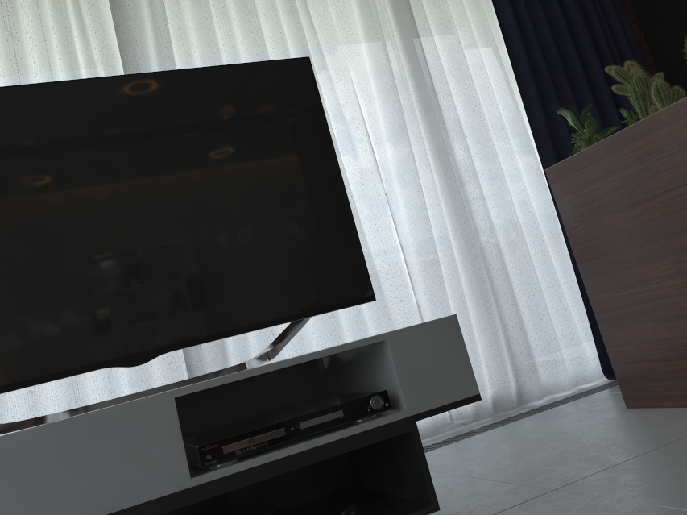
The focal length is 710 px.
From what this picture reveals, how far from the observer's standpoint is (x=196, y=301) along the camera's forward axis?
1.71 metres

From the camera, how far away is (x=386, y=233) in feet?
11.2

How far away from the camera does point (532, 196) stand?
380 centimetres

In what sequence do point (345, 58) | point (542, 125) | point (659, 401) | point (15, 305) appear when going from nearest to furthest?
point (15, 305)
point (659, 401)
point (345, 58)
point (542, 125)

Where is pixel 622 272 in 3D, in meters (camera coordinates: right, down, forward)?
(1.02, 0.05, 2.66)

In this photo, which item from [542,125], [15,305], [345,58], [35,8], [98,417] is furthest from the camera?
[542,125]

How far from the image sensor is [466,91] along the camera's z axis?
3.74 meters

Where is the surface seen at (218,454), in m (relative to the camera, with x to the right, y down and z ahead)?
(-0.25, 0.39, 1.47)

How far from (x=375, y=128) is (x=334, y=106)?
23 centimetres

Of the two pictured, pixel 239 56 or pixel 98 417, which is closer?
pixel 98 417

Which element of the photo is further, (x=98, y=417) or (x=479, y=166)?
(x=479, y=166)

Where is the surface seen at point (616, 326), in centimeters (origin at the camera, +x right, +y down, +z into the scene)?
(103, 26, 276)

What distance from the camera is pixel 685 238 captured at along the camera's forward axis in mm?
2372

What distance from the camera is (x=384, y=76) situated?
3563mm

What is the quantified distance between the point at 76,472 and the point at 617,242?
2028mm

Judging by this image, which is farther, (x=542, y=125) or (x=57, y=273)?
(x=542, y=125)

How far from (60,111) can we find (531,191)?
2709 millimetres

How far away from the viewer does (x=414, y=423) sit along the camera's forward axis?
163 cm

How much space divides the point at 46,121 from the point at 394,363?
100 centimetres

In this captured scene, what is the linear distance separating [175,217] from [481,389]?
211cm

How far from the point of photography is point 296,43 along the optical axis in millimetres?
3457

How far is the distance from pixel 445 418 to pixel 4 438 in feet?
7.58

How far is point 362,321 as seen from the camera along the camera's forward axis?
3270 mm
